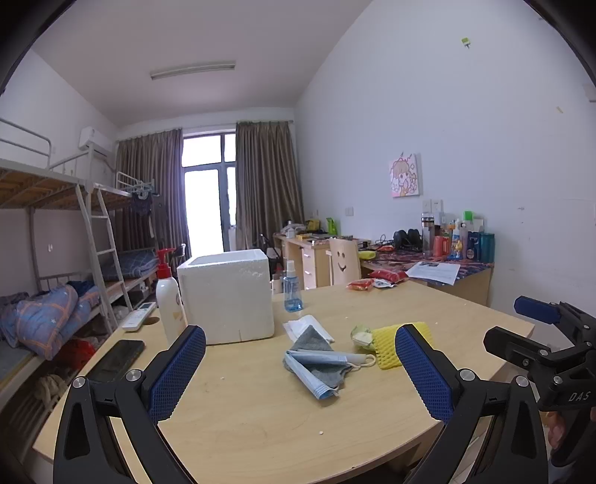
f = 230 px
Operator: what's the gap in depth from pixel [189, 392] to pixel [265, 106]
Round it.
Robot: Roughly 3.18 m
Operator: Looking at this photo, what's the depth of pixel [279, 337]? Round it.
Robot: Roughly 0.44 m
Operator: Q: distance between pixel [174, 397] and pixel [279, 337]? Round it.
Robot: Roughly 0.39 m
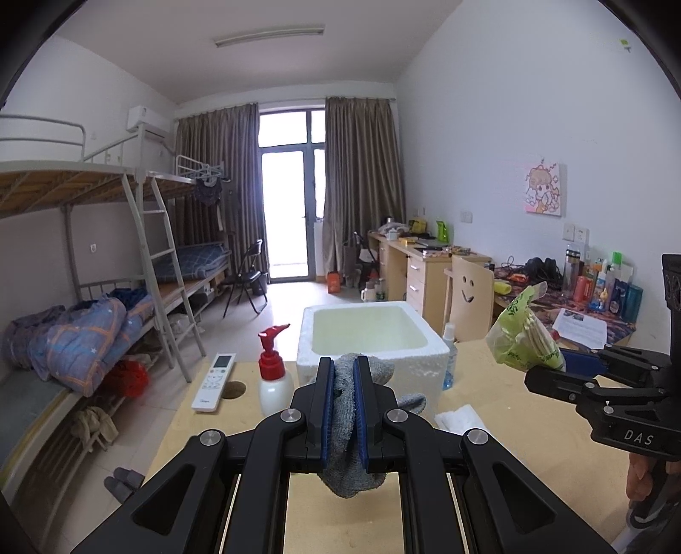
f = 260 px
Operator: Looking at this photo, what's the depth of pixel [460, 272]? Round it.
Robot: Roughly 1.14 m
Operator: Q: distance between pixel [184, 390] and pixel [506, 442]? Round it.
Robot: Roughly 1.78 m
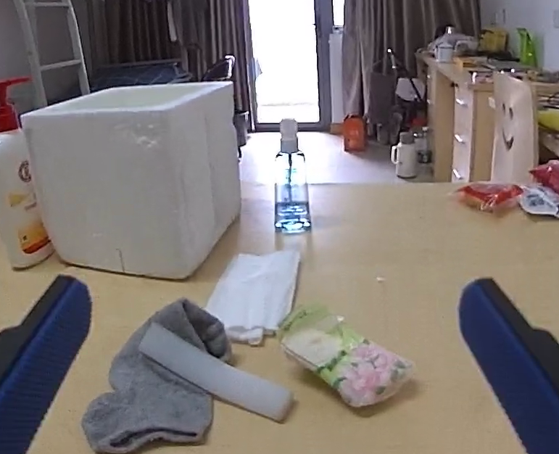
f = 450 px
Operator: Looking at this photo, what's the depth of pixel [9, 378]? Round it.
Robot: Roughly 0.07 m
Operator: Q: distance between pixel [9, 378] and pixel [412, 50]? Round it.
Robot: Roughly 3.67 m
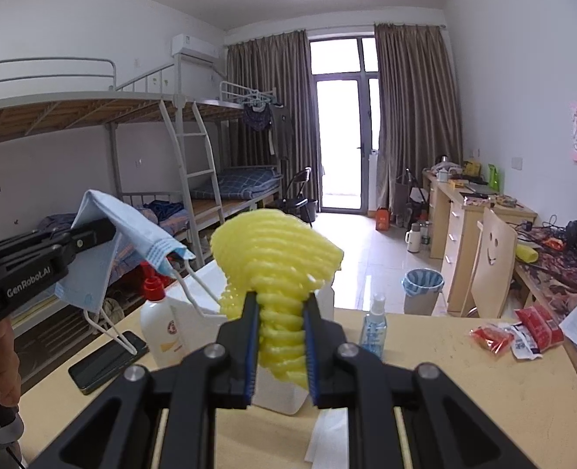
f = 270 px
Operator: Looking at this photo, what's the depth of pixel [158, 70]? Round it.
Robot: Roughly 1.63 m
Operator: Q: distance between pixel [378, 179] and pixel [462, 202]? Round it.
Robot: Roughly 2.06 m
